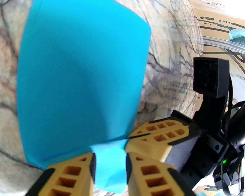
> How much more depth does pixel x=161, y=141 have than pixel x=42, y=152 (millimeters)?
43 millimeters
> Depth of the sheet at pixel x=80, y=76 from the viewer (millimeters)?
70 millimeters
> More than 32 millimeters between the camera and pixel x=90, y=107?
yes
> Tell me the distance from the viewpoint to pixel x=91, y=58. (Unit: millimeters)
71 millimeters
